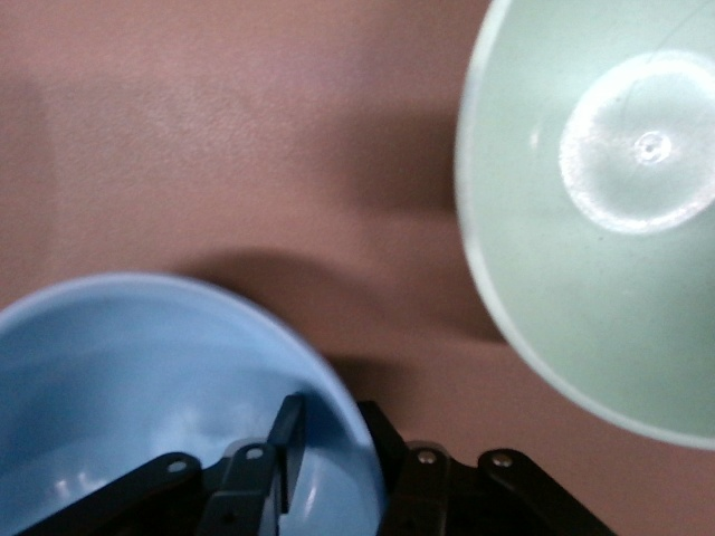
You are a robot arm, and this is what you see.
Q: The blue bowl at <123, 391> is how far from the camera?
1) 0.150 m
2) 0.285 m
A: 1
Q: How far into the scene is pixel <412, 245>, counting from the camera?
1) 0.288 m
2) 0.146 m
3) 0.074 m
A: 2
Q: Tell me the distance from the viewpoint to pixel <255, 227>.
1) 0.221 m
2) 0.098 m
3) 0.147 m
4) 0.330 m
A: 3
